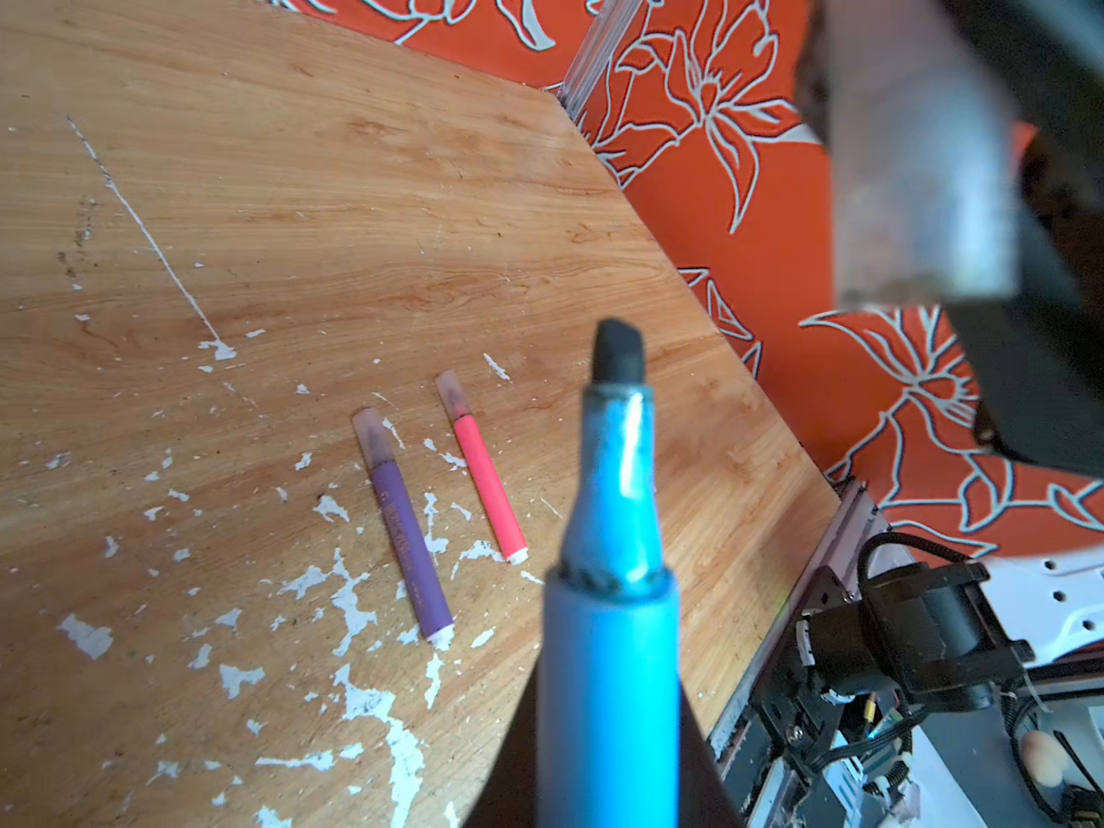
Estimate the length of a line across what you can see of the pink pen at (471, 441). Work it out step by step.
Actual size ≈ 13.4 cm
Edge pixels: (444, 373), (519, 562)
Apparent size = √((519 − 444)² + (562 − 373)²) = 203 px
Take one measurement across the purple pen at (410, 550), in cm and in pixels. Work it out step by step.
Actual size ≈ 13.6 cm
Edge pixels: (361, 408), (443, 644)
Apparent size = √((443 − 361)² + (644 − 408)²) = 250 px
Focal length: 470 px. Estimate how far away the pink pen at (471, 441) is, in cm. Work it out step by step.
Depth = focal length × actual size / apparent size = 470 × 13.4 / 203 = 31.0 cm
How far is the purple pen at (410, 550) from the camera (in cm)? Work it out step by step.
Depth = focal length × actual size / apparent size = 470 × 13.6 / 250 = 25.6 cm
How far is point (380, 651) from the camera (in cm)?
23.5
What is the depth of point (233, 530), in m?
0.226
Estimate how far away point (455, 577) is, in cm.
27.5
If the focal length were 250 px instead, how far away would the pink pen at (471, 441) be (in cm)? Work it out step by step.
Depth = focal length × actual size / apparent size = 250 × 13.4 / 203 = 16.5 cm
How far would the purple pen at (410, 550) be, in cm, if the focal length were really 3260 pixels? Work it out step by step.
Depth = focal length × actual size / apparent size = 3260 × 13.6 / 250 = 177.3 cm
